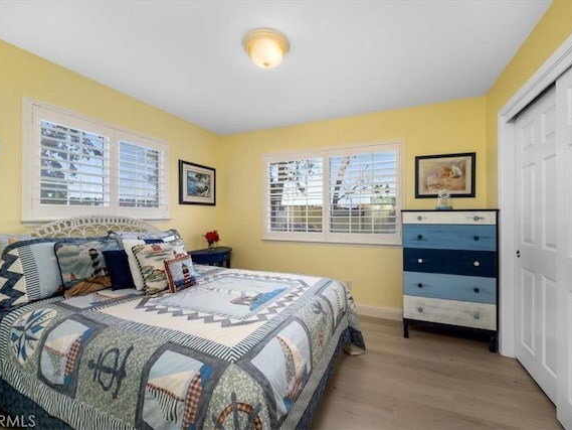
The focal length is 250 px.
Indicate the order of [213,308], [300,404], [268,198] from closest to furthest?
[300,404] → [213,308] → [268,198]

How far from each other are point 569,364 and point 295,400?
60.6 inches

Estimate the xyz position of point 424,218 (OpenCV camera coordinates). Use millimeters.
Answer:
(1357, 28, 2418)

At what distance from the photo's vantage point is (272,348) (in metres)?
1.11

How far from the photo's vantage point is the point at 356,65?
213cm

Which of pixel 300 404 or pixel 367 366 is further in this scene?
pixel 367 366

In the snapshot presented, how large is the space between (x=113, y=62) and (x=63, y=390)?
229 cm

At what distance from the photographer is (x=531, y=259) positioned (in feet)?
6.04

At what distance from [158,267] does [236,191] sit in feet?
7.08

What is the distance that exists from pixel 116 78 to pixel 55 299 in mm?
1912

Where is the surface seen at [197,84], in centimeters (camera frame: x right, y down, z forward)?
(-84, -125, 247)

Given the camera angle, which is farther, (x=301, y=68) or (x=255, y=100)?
(x=255, y=100)

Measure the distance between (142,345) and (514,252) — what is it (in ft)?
8.95

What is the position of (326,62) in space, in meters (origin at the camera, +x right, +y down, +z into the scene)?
(0.34, -1.26, 2.09)

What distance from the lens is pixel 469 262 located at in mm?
2246

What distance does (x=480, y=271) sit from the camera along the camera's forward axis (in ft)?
7.25

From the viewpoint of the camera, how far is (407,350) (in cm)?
225

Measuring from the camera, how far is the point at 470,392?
5.58 feet

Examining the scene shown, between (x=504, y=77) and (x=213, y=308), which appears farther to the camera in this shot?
(x=504, y=77)

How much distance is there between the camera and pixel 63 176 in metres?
2.24

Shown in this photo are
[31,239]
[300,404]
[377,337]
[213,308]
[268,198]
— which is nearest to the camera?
[300,404]

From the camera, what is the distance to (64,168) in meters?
2.23

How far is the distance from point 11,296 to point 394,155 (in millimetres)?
3471
